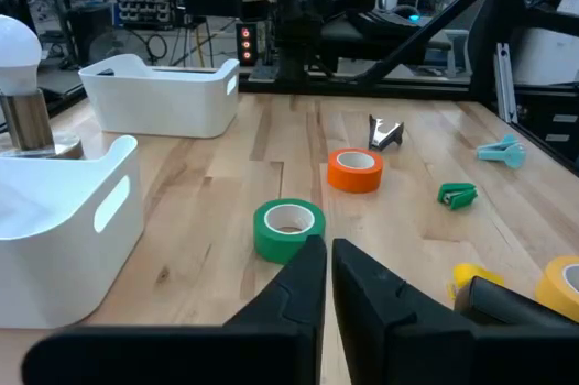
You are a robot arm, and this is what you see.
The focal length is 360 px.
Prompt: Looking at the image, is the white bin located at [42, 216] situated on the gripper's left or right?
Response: left

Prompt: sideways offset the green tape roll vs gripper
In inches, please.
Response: Close to 0.7 in to the left.

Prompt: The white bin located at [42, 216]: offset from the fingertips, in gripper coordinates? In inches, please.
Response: It's 9.5 in to the left, 3.0 in down and 7.7 in forward.

